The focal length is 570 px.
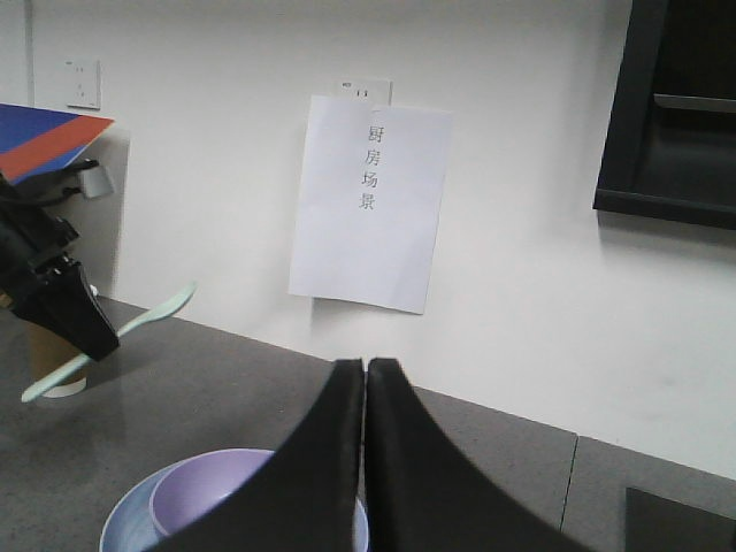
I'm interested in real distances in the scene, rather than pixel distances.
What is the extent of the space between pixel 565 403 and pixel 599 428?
5.3cm

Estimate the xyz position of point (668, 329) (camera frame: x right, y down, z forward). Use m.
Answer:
(0.369, 0.089, 0.707)

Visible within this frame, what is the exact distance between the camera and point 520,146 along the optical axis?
29.43 inches

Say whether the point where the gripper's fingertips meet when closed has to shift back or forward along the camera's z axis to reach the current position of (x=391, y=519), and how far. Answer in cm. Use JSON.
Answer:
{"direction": "back", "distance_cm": 5.7}

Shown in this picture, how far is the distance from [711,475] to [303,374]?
55.6 cm

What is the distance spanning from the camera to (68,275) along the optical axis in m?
0.43

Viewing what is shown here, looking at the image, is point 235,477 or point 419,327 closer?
point 235,477

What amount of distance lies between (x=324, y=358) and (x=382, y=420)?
85.2 cm

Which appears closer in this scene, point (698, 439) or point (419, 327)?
point (698, 439)

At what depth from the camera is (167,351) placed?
898mm

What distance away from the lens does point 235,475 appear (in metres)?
0.56

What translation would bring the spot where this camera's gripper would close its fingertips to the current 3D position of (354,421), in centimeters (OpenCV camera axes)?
(-0.3, -0.4, -3.2)

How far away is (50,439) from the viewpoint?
2.104 feet

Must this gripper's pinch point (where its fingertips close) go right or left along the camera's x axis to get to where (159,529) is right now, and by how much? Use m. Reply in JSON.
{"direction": "left", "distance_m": 0.165}

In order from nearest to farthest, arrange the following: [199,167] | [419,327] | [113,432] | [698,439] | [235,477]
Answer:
[235,477] → [113,432] → [698,439] → [419,327] → [199,167]

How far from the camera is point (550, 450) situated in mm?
729

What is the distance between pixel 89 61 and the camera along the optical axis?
3.435ft

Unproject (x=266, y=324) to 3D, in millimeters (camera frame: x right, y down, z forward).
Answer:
(-177, 115, 966)

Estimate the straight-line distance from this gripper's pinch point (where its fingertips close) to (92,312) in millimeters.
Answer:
386

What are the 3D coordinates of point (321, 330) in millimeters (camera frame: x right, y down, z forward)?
(-79, 119, 922)

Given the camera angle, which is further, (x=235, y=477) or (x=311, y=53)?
(x=311, y=53)

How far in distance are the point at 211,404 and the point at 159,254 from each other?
0.39m

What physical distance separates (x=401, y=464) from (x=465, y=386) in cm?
78.7

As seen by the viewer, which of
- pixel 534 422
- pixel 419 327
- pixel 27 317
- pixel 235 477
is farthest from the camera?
pixel 419 327

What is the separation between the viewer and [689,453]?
72.2 centimetres

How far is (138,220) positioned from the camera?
1.05m

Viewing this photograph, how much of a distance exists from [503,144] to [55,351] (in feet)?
2.07
